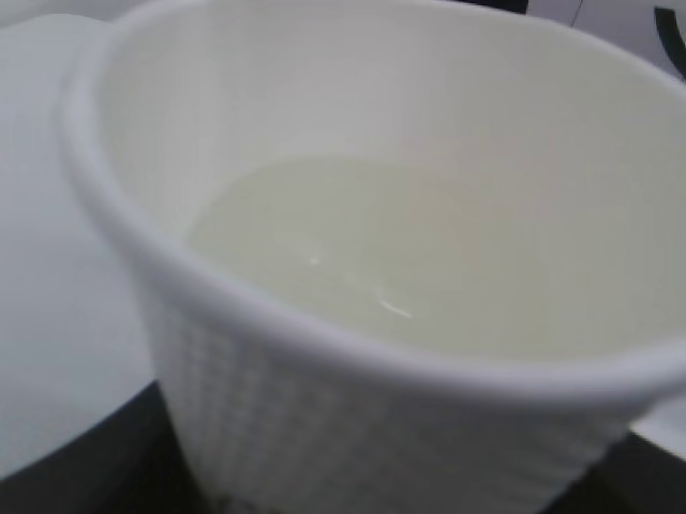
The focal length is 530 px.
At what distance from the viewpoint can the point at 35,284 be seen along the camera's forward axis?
0.249 m

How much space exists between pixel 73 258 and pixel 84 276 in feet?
0.050

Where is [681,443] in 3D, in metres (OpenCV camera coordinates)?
(0.161, 0.097, 0.253)

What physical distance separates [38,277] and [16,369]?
5.5 cm

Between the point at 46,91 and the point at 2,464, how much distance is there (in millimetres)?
313

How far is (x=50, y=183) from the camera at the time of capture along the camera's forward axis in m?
0.314

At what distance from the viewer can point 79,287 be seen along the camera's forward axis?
0.829ft

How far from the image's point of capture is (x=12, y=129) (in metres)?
0.352

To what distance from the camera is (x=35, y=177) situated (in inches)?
12.43

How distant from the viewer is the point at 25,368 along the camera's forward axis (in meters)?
0.213

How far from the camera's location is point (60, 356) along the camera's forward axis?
221 millimetres

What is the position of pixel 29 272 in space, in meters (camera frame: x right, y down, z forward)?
(-0.150, 0.016, 0.254)

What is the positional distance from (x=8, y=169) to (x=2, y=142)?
1.30 inches

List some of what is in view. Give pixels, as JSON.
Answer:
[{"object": "paper cup", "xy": [322, 418]}]

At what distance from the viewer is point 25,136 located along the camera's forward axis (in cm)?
35.0
